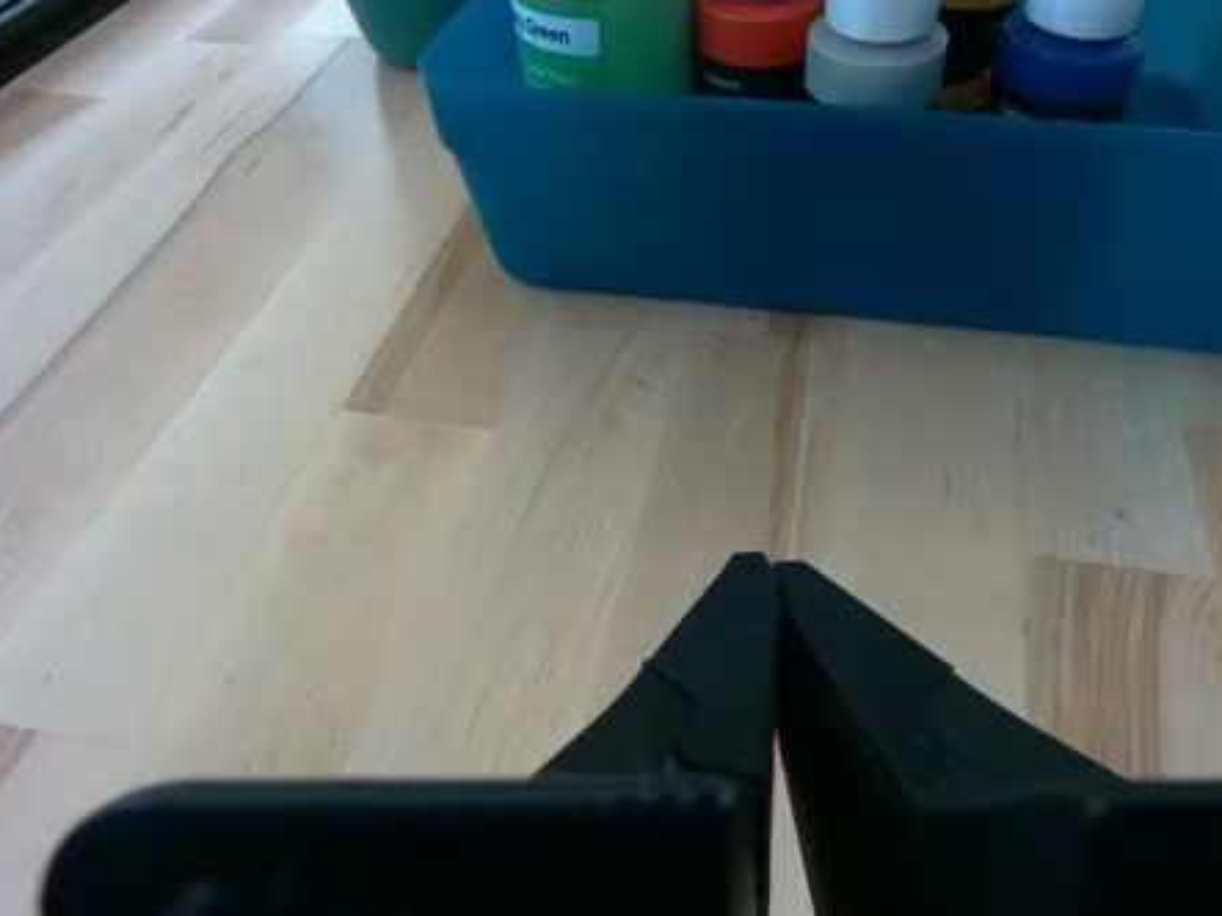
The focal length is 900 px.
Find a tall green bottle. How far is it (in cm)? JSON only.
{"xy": [599, 4], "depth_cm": 21.2}
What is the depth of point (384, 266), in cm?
28.5
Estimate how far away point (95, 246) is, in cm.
29.7
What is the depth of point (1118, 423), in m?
0.23
